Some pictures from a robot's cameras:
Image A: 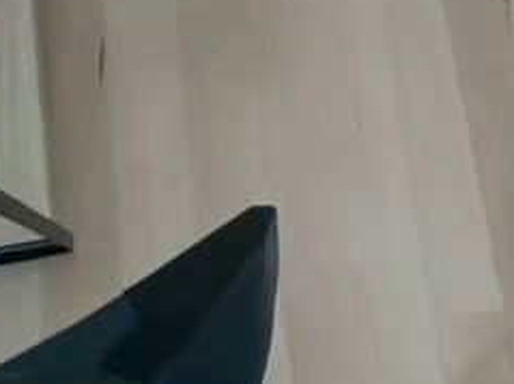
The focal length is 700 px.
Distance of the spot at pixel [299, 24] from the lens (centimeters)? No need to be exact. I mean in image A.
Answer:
48 centimetres
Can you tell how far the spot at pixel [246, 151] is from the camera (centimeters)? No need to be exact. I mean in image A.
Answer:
46 centimetres
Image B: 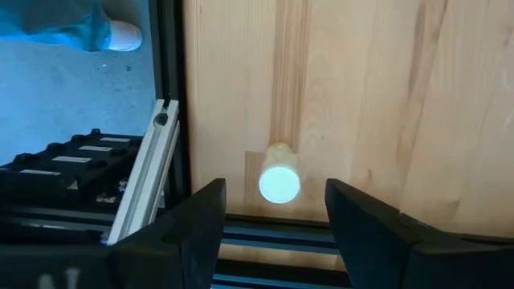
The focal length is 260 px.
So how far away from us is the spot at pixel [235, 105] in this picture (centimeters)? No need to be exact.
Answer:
22 centimetres
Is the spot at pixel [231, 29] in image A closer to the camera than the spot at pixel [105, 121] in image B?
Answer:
yes
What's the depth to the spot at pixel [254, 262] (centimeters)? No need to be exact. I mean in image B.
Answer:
26 centimetres
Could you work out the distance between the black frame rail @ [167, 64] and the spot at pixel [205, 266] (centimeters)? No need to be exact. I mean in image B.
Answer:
18 centimetres
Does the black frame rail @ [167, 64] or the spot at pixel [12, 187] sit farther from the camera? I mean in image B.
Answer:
the spot at pixel [12, 187]
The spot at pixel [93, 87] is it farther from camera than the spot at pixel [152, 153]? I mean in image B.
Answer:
yes
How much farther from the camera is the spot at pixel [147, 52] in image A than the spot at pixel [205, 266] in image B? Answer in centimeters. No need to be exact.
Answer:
40 centimetres
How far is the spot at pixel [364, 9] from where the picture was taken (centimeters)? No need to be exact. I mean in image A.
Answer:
48 centimetres
